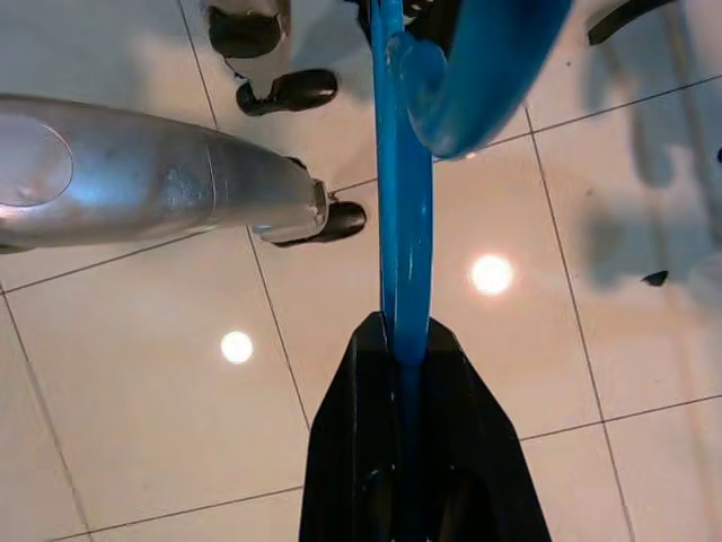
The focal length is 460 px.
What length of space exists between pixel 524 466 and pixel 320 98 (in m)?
0.78

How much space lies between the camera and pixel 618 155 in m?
0.75

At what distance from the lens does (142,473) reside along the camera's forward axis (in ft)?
2.95

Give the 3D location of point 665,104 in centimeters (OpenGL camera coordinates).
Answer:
(50.5, 26.1, -74.0)

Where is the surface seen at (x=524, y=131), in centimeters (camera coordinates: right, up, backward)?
(27.9, 22.3, -76.4)

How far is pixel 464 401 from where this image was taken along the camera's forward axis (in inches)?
2.87

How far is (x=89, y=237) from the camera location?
0.28 meters

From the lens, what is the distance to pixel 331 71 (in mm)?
775

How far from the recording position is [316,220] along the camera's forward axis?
55.7 cm

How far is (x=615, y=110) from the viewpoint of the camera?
74.7 cm

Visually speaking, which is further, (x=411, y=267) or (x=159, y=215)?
(x=159, y=215)

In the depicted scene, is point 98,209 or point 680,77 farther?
point 680,77

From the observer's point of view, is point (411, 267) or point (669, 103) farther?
point (669, 103)

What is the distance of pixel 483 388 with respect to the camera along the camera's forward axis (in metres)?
0.08

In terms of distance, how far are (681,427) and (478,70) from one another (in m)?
0.95

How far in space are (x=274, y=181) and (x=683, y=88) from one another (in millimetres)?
722

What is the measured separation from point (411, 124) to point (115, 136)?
0.26 metres
